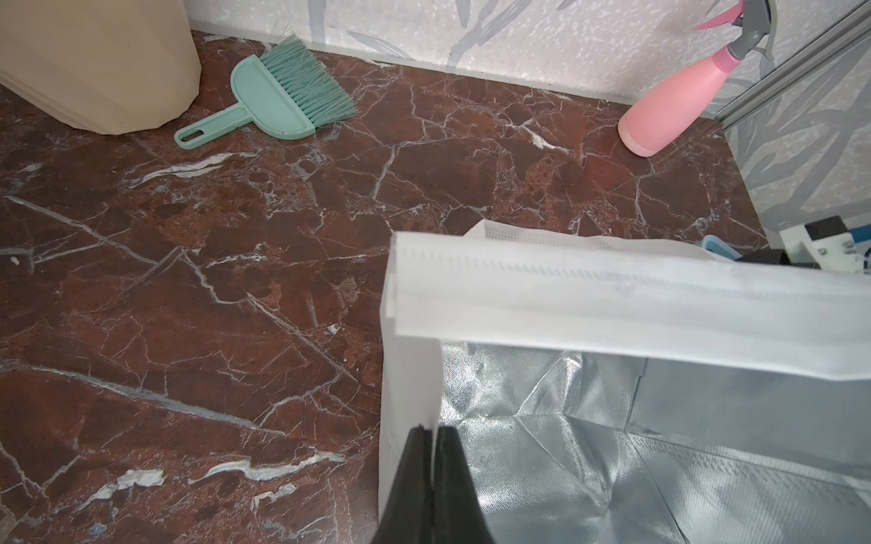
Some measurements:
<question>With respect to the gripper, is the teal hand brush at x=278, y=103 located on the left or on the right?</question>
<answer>left</answer>
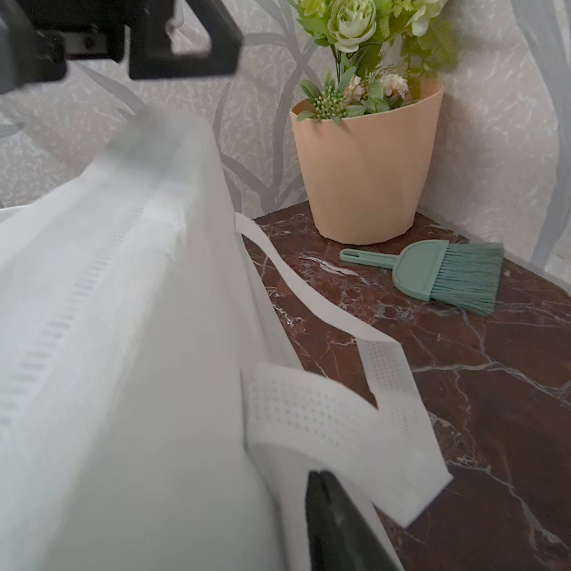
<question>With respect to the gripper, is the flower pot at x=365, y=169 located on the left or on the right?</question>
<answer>right</answer>
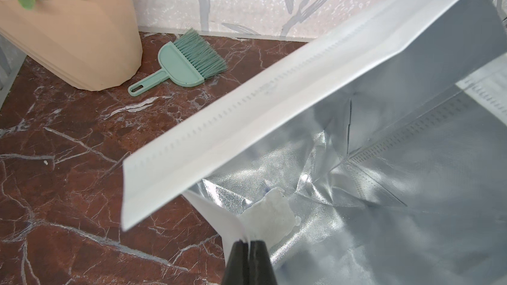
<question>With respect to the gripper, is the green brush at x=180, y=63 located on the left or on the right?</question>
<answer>left</answer>
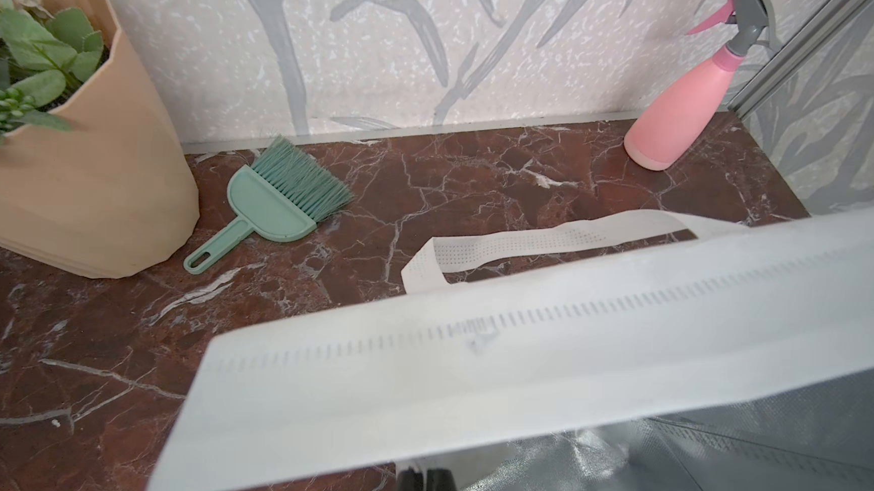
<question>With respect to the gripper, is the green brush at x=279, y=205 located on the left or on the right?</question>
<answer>left</answer>
